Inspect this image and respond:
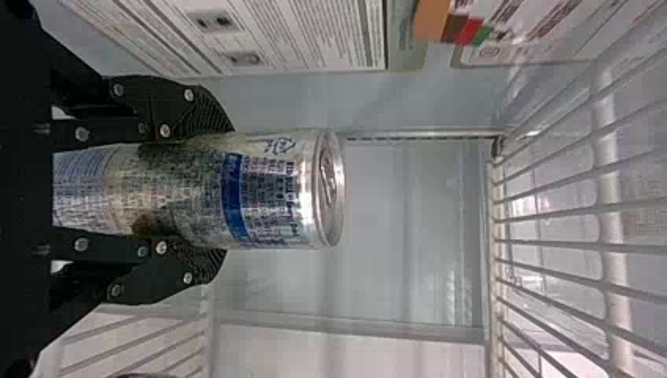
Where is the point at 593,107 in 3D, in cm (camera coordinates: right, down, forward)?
(12.1, -3.8, 16.1)

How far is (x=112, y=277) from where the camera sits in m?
0.113

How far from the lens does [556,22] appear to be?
146 mm

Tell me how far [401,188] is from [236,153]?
0.769ft

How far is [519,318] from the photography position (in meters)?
0.259

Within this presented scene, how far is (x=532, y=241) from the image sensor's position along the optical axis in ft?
0.738

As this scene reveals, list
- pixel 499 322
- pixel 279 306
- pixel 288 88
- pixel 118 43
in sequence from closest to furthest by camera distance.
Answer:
pixel 118 43
pixel 288 88
pixel 499 322
pixel 279 306

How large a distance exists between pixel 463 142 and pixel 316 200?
0.244m

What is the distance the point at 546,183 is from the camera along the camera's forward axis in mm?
216

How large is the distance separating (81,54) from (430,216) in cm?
30.0

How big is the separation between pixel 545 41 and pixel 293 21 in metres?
0.118

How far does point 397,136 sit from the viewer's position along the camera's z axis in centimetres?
32.2

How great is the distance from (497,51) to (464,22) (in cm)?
3.5

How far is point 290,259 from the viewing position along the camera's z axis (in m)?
0.361

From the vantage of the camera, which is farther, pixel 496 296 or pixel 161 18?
pixel 496 296

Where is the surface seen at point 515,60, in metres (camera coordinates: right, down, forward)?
(0.093, -0.067, 0.179)

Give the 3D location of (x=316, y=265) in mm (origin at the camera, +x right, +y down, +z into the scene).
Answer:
(-23, 81, 356)

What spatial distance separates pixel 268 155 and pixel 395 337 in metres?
0.251

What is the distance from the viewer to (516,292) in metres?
0.260

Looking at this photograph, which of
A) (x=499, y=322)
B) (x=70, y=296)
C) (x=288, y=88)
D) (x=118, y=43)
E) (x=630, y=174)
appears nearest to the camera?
(x=70, y=296)

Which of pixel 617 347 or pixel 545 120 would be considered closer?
pixel 617 347

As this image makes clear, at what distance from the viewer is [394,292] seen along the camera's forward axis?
1.116ft

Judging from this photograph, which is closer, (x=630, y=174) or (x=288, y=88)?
(x=630, y=174)
